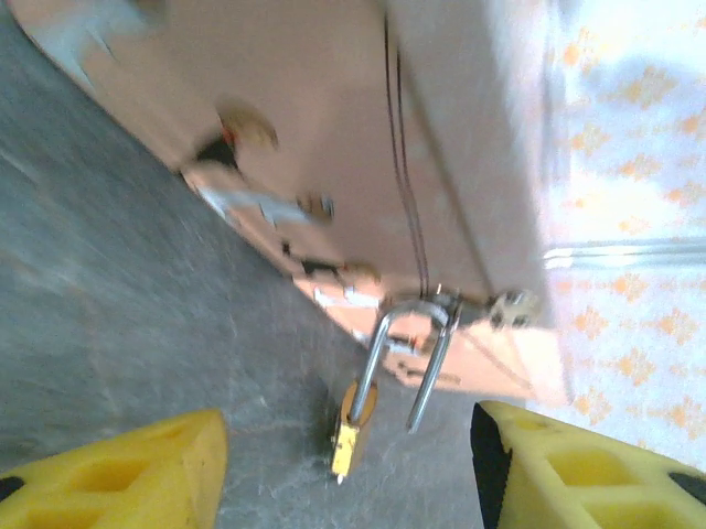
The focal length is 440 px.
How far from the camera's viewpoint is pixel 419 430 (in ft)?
0.884

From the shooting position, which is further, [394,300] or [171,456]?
[394,300]

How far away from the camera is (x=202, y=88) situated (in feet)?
0.276

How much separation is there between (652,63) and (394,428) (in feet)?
1.639

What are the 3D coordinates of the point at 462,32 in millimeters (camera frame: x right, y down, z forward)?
(16, -33, 61)

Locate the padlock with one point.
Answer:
(355, 410)

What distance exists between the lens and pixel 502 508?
0.074 metres

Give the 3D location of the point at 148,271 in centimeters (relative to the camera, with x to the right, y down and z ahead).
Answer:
(-5.0, 0.2, 10.8)

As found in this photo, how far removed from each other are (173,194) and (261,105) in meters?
0.045

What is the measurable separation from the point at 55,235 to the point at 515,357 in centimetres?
15.1

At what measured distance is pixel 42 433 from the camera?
0.282ft

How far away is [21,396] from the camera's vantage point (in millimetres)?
83

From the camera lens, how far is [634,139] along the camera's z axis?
56.7cm

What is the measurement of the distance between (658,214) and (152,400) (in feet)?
2.616

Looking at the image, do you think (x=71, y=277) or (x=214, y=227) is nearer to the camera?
(x=71, y=277)

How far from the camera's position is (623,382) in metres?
0.691

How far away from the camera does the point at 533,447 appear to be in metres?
0.069

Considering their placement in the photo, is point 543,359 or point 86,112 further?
point 543,359
